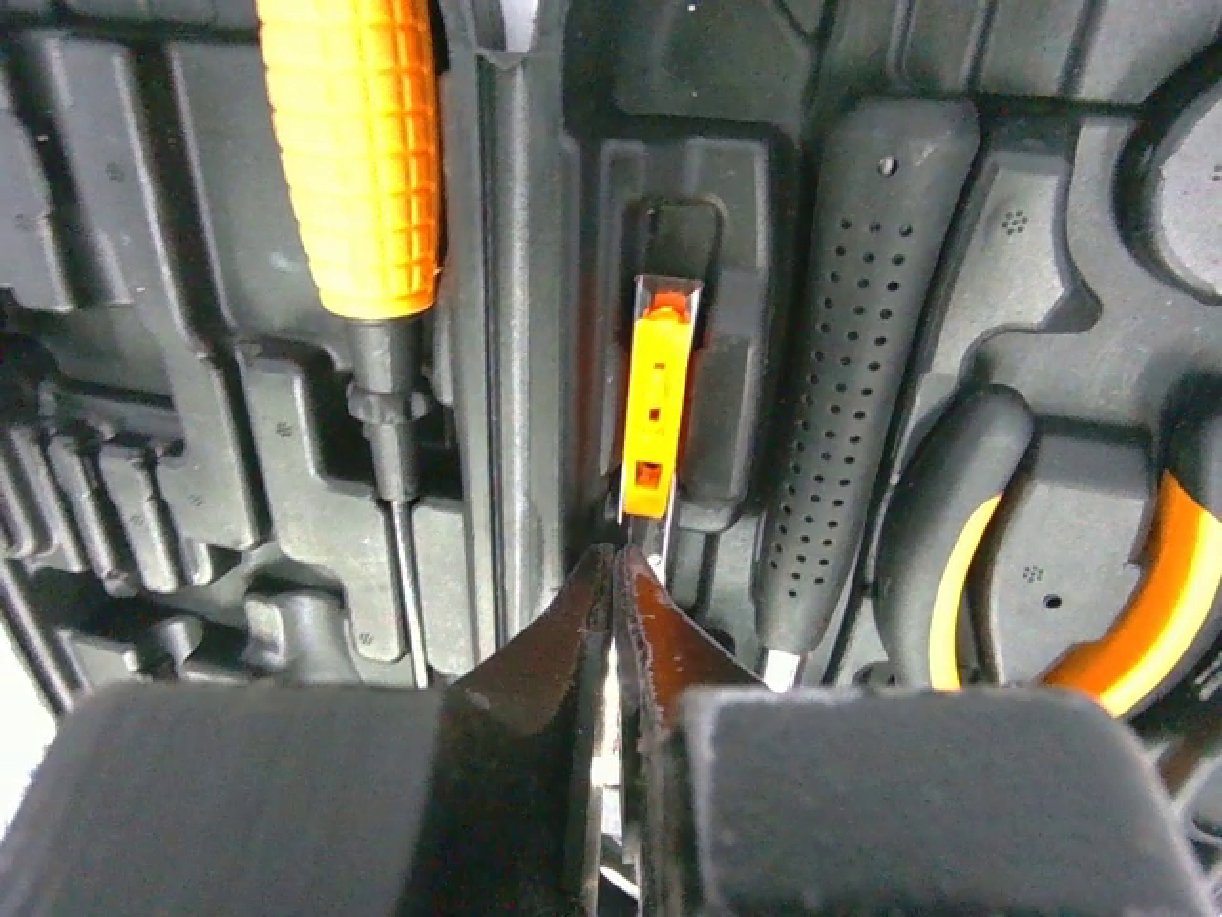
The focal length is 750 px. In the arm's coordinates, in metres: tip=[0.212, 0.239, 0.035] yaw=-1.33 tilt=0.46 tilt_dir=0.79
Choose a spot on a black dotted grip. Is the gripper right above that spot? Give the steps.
Black dotted grip: at (898, 157)
Going straight down, the gripper lands at: (621, 546)
Error right in the image ≈ 0.042 m
Error up in the image ≈ 0.075 m
Image right, in the arm's axes = (cos(yaw), sin(yaw)) = (cos(-1.33), sin(-1.33)) = (0.238, -0.971)
Image up, in the arm's axes = (-sin(yaw), cos(yaw)) = (0.971, 0.238)
Move = error right × image right + error up × image up = 0.042 × (0.238, -0.971) + 0.075 × (0.971, 0.238) = (0.083, -0.023) m
New position = tip + move = (0.212, 0.239) + (0.083, -0.023) = (0.295, 0.216) m
Distance to move = √(0.083² + (-0.023)²) = 0.086 m
Lined up (within 0.02 m)? 0.086 ≥ 0.02, so no
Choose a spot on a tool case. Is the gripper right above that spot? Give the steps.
Tool case: at (940, 209)
Going straight down, the gripper lands at: (621, 546)
Error right in the image ≈ 0.049 m
Error up in the image ≈ 0.067 m
Image right, in the arm's axes = (cos(yaw), sin(yaw)) = (cos(-1.33), sin(-1.33)) = (0.238, -0.971)
Image up, in the arm's axes = (-sin(yaw), cos(yaw)) = (0.971, 0.238)
Move = error right × image right + error up × image up = 0.049 × (0.238, -0.971) + 0.067 × (0.971, 0.238) = (0.077, -0.032) m
New position = tip + move = (0.212, 0.239) + (0.077, -0.032) = (0.289, 0.207) m
Distance to move = √(0.077² + (-0.032)²) = 0.083 m
Lined up (within 0.02 m)? 0.083 ≥ 0.02, so no
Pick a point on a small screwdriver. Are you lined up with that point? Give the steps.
Small screwdriver: at (350, 62)
Going straight down, the gripper lands at: (621, 546)
Error right in the image ≈ -0.038 m
Error up in the image ≈ 0.088 m
Image right, in the arm's axes = (cos(yaw), sin(yaw)) = (cos(-1.33), sin(-1.33)) = (0.238, -0.971)
Image up, in the arm's axes = (-sin(yaw), cos(yaw)) = (0.971, 0.238)
Move = error right × image right + error up × image up = -0.038 × (0.238, -0.971) + 0.088 × (0.971, 0.238) = (0.076, 0.058) m
New position = tip + move = (0.212, 0.239) + (0.076, 0.058) = (0.288, 0.297) m
Distance to move = √(0.076² + 0.058²) = 0.096 m
Lined up (within 0.02 m)? 0.096 ≥ 0.02, so no
